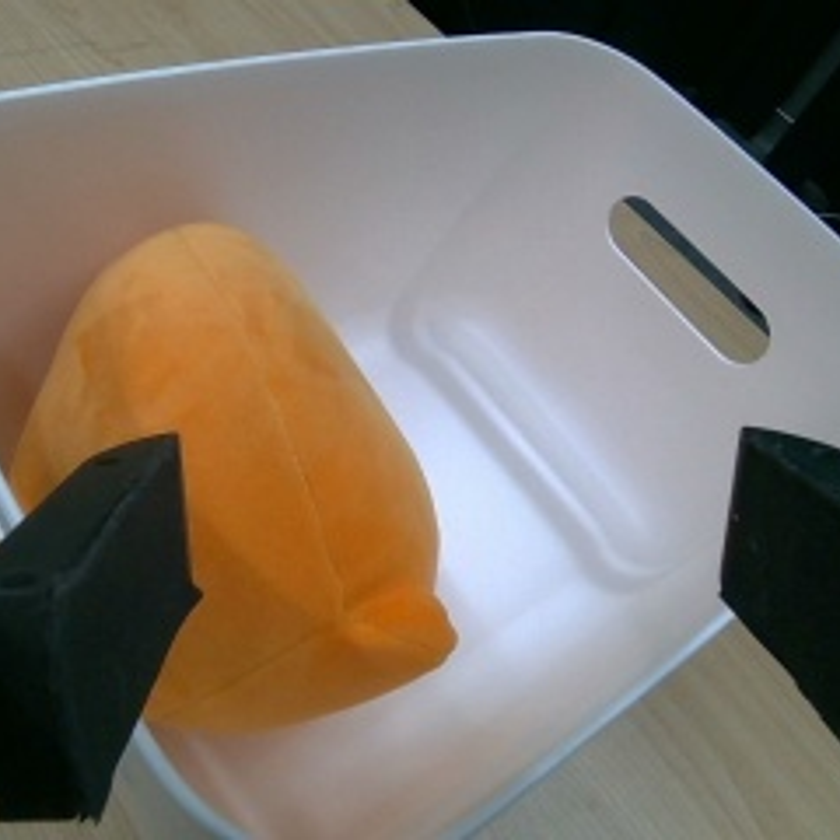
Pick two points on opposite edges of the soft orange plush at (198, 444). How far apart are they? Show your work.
Real size ≈ 11.9 cm
Endpoints: (101, 274), (348, 705)
Size in pixels = √((348 − 101)² + (705 − 274)²) = 497 px
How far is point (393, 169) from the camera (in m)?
0.27
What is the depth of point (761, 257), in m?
0.27
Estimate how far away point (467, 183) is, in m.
0.31
